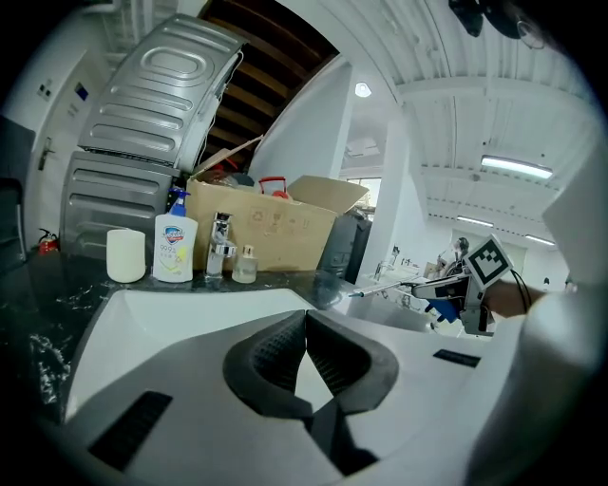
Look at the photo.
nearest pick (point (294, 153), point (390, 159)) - Point (294, 153)
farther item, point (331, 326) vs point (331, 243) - Point (331, 243)
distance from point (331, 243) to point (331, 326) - 1.2 metres
